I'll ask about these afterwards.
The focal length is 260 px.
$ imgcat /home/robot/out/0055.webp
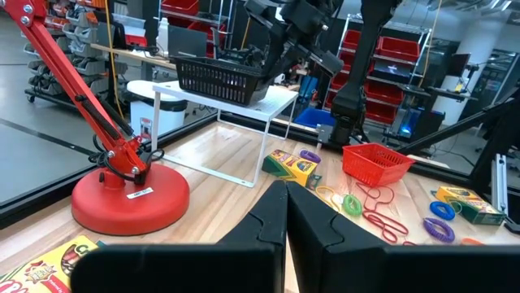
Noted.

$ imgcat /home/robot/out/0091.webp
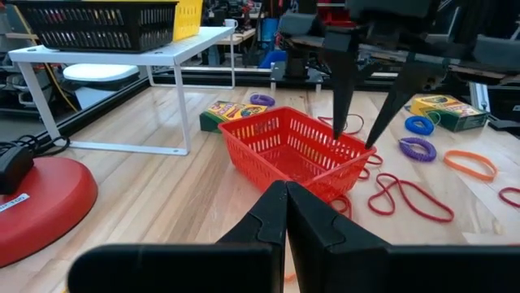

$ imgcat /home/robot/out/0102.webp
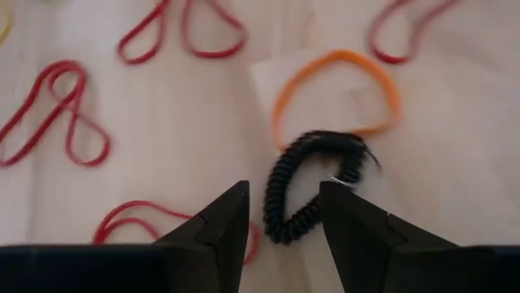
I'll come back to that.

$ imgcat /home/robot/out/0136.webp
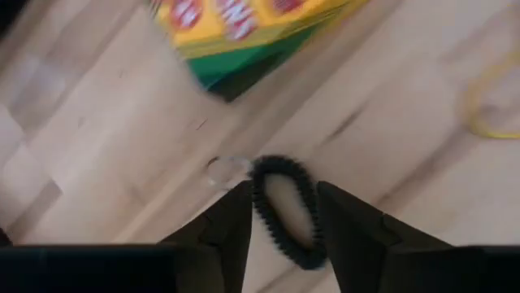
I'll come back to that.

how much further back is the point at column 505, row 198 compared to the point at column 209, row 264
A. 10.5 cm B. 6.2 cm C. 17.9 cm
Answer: B
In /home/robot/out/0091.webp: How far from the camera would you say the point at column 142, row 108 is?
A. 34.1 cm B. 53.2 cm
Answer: B
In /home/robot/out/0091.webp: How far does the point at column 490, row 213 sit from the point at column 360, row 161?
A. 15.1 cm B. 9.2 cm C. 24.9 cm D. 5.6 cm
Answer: A
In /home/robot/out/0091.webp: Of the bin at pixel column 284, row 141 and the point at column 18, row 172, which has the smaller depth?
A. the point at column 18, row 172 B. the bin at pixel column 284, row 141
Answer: A
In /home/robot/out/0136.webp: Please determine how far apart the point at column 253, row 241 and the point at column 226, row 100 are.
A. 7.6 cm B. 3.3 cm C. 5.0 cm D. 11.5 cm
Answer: A
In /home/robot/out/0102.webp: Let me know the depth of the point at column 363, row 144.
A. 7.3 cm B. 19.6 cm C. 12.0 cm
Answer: C
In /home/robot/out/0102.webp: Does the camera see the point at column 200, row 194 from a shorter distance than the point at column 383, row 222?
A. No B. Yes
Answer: A
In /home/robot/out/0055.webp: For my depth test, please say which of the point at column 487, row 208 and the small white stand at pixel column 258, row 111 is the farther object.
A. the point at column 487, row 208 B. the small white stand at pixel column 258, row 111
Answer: A
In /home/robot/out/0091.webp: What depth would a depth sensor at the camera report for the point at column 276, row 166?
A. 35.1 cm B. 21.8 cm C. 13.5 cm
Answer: A
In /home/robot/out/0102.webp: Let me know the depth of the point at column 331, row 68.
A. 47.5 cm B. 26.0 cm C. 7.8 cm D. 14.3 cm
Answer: D
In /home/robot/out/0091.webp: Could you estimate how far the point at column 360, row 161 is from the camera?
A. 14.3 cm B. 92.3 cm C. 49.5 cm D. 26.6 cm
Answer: D
